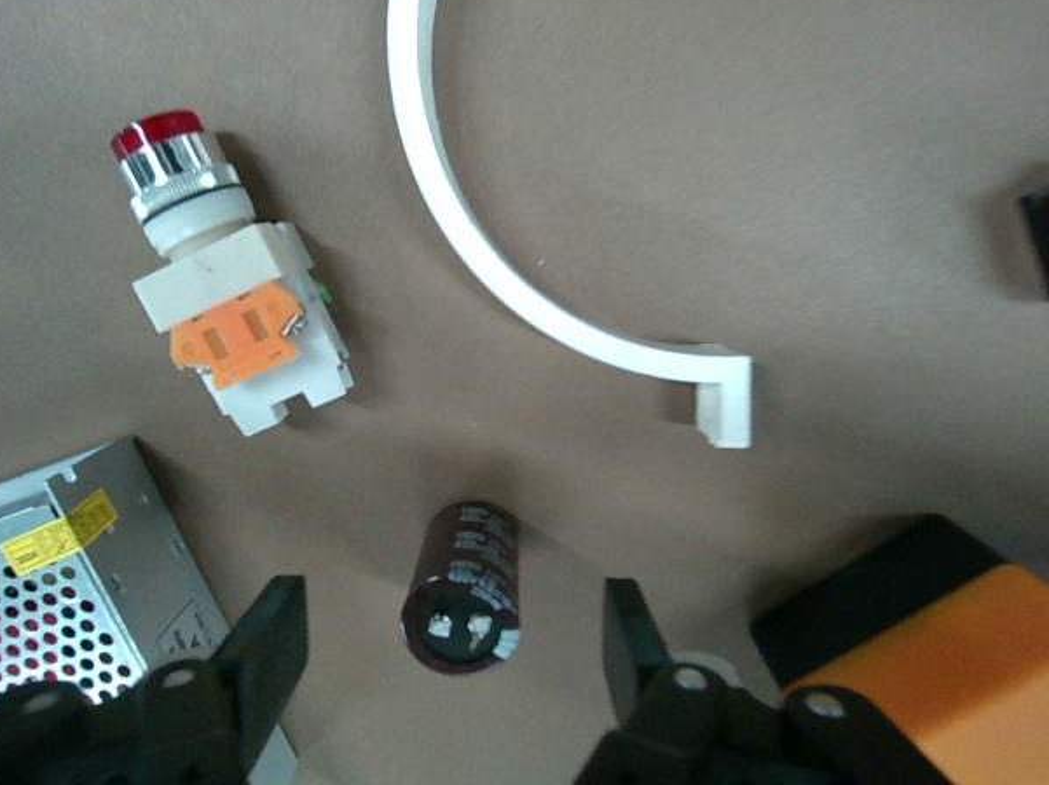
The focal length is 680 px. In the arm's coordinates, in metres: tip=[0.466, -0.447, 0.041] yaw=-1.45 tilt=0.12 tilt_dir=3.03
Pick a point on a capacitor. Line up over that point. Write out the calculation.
Capacitor: at (461, 620)
Going straight down, the gripper lands at: (453, 629)
Offset right in the picture ~ 0.002 m
Offset up in the picture ~ 0.004 m
Picture right, in the arm's axes = (cos(yaw), sin(yaw)) = (cos(-1.45), sin(-1.45)) = (0.121, -0.993)
Picture up, in the arm's axes = (-sin(yaw), cos(yaw)) = (0.993, 0.121)
Move = offset right * picture right + offset up * picture up = 0.002 * (0.121, -0.993) + 0.004 * (0.993, 0.121) = (0.004, -0.002) m
New position = tip + move = (0.466, -0.447) + (0.004, -0.002) = (0.470, -0.449) m
Distance to move = sqrt(0.004**2 + (-0.002)**2) = 0.004 m
Lined up before moving (within 0.02 m)? 0.004 < 0.02, so yes
